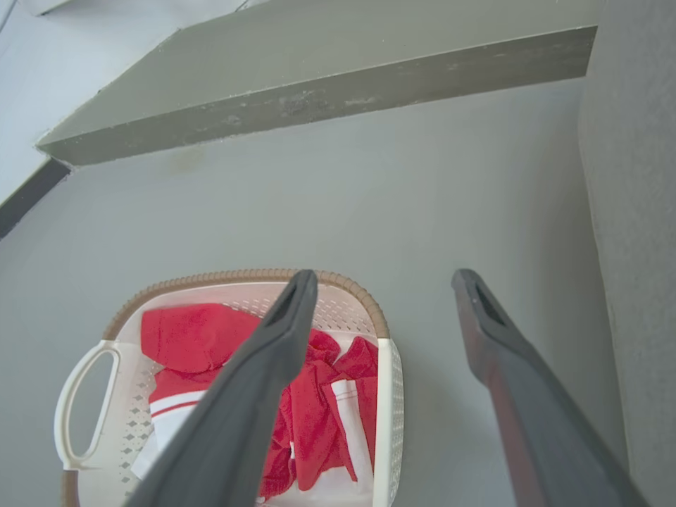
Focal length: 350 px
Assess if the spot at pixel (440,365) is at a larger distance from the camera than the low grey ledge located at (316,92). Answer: No
